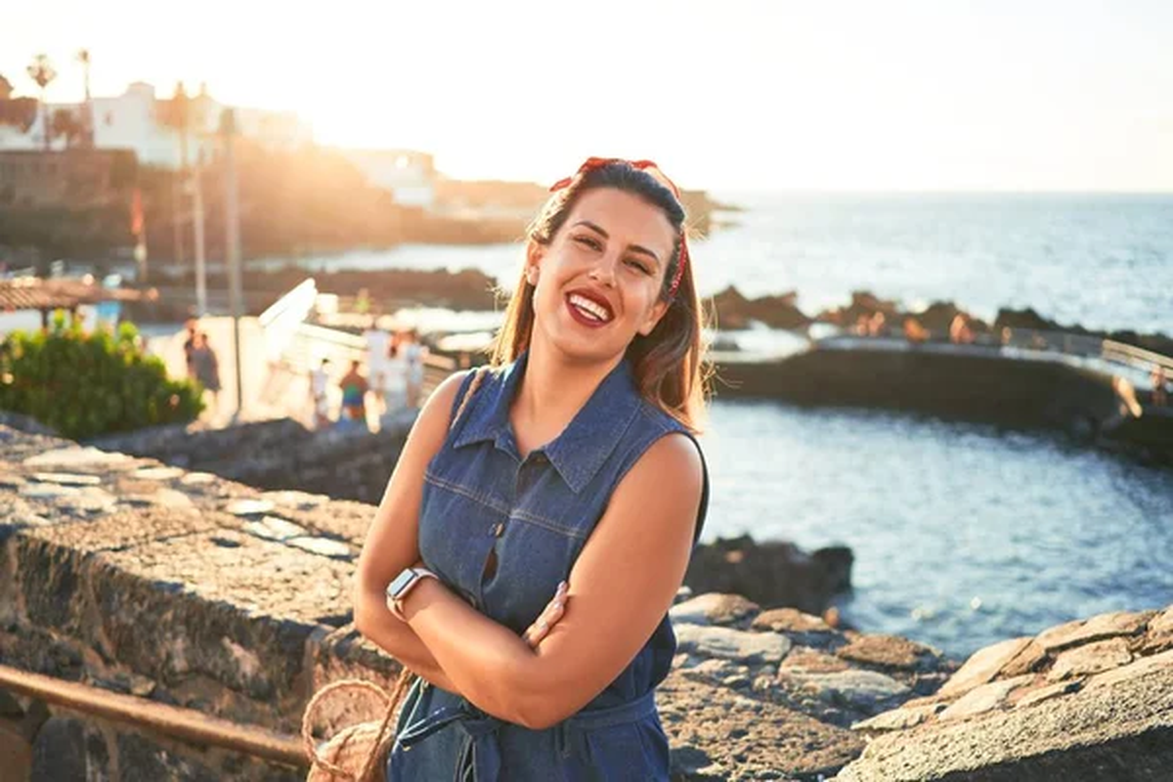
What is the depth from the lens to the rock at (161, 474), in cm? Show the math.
Opposite edges: (131, 473), (184, 473)
Physical span parallel to the image plane ≈ 20.6 cm
Span in pixels = 184 − 131 = 53 px
Focal length ≈ 1200 px
Depth = focal length × physical span ÷ span in pixels = 1200 × 20.6 ÷ 53 = 466.4 cm
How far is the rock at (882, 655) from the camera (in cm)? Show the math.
Opposite edges: (837, 649), (941, 661)
Physical span parallel to the image plane ≈ 33.0 cm
Span in pixels = √((941 − 837)² + (661 − 649)²) = 105 px
Depth = focal length × physical span ÷ span in pixels = 1200 × 33.0 ÷ 105 = 377.1 cm
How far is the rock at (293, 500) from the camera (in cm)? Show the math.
Opposite edges: (264, 493), (327, 503)
Physical span parallel to the image plane ≈ 23.3 cm
Span in pixels = √((327 − 264)² + (503 − 493)²) = 64 px
Depth = focal length × physical span ÷ span in pixels = 1200 × 23.3 ÷ 64 = 436.9 cm
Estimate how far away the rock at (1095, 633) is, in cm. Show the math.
Opposite edges: (1035, 640), (1156, 614)
Physical span parallel to the image plane ≈ 28.8 cm
Span in pixels = √((1156 − 1035)² + (640 − 614)²) = 124 px
Depth = focal length × physical span ÷ span in pixels = 1200 × 28.8 ÷ 124 = 278.7 cm
